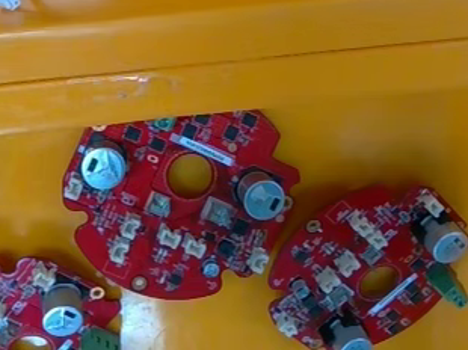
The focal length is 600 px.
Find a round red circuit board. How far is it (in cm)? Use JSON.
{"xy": [376, 261], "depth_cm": 25.9}
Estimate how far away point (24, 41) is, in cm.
16.0
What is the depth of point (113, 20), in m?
0.163
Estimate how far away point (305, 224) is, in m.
0.243
